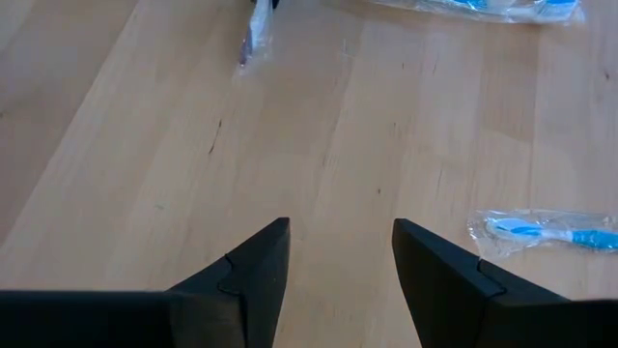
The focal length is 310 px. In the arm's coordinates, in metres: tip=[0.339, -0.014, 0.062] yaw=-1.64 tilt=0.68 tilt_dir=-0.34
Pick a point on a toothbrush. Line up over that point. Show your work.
Toothbrush: pixel (505, 227)
Where the gripper would land: (305, 247)
Gap right in the image ~ 0.131 m
Gap up in the image ~ 0.013 m
Image right, in the arm's axes = (cos(yaw), sin(yaw)) = (cos(-1.64), sin(-1.64)) = (-0.069, -0.998)
Image up, in the arm's axes = (-sin(yaw), cos(yaw)) = (0.998, -0.069)
Move = gap right * image right + gap up * image up = 0.131 * (-0.069, -0.998) + 0.013 * (0.998, -0.069) = (0.004, -0.132) m
Target = tip + move = (0.339, -0.014) + (0.004, -0.132) = (0.343, -0.146) m
Length of the move = sqrt(0.004**2 + (-0.132)**2) = 0.132 m
Lined up already (within 0.02 m)? 0.132 >= 0.02, so no
